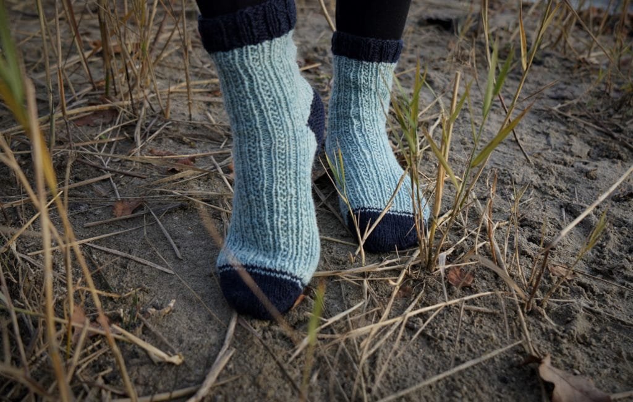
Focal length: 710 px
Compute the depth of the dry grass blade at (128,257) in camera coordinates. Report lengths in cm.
83.1cm
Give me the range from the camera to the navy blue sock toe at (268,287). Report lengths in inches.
29.3in
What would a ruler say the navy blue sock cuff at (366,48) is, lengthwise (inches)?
3.4in
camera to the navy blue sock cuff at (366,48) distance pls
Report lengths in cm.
86.5cm
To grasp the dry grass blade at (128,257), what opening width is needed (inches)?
0.2in
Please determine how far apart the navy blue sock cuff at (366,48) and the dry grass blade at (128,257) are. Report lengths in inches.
15.0in
